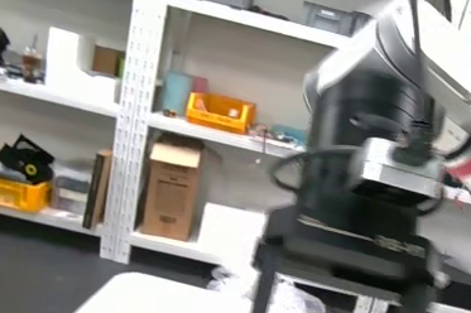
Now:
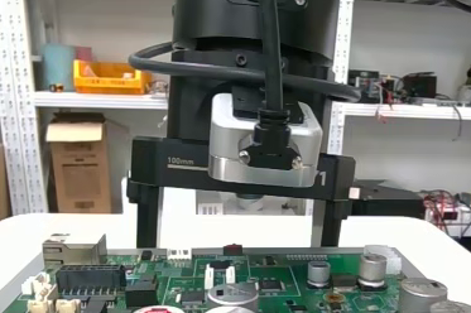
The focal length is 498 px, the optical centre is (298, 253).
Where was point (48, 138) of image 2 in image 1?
[152, 156]
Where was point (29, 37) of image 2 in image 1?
[158, 64]
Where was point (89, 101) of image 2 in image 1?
[195, 131]
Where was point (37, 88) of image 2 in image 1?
[153, 110]
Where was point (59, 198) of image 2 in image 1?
[148, 209]
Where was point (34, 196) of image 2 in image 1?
[127, 202]
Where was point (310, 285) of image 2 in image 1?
out of view
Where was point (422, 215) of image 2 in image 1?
out of view
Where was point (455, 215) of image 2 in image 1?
out of view
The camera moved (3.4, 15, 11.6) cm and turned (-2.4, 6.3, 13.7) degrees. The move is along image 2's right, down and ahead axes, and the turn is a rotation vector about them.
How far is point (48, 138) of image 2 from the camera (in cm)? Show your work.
Match in image 1: (152, 156)
Lens distortion: small
Corrected for the turn = (152, 156) rotated by (2.4, -6.3, -13.7) degrees = (67, 176)
Parallax in y = 176 − 138 = 38 px
Pixels from centre = 176 − 253 = -77 px
Depth = (focal length × move down − pixels from centre × move ahead) / parallax = (498 × 15 − (-77) × 11.6) / 38 = (7470 − (-893.2)) / 38 = 8363.2 / 38 = 220.1 cm
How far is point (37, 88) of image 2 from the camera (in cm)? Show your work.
Match in image 1: (153, 110)
Lens distortion: small
Corrected for the turn = (153, 110) rotated by (2.4, -6.3, -13.7) degrees = (55, 128)
Parallax in y = 128 − 88 = 40 px
Pixels from centre = 128 − 253 = -125 px
Depth = (focal length × move down − pixels from centre × move ahead) / parallax = (498 × 15 − (-125) × 11.6) / 40 = (7470 − (-1450)) / 40 = 8920 / 40 = 223.0 cm
